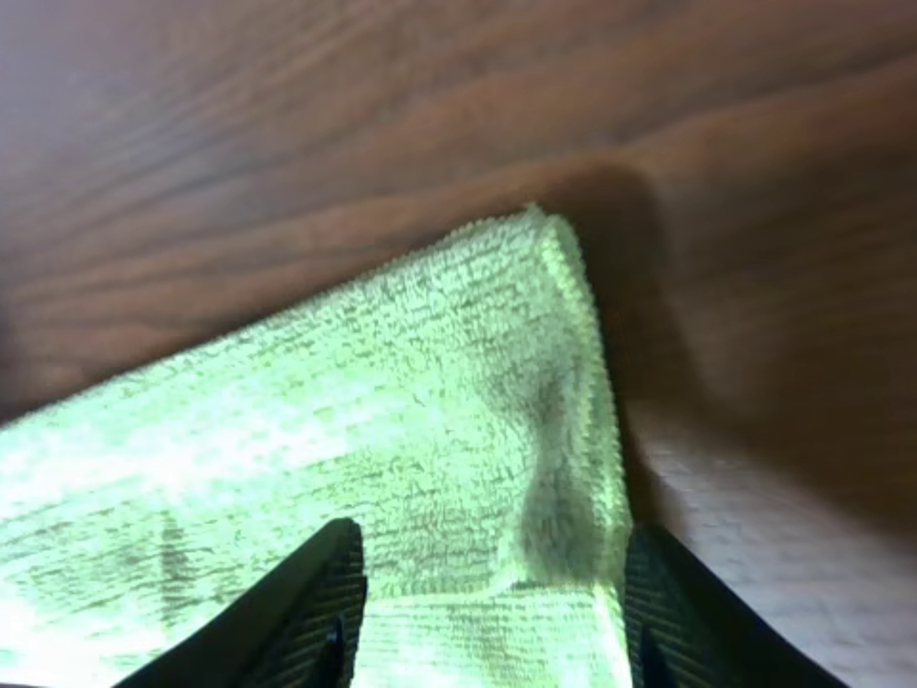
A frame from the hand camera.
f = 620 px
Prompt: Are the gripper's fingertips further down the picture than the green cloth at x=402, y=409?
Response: yes

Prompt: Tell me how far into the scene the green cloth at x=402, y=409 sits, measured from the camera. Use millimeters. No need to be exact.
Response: around 142 mm

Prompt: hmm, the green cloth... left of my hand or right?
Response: left

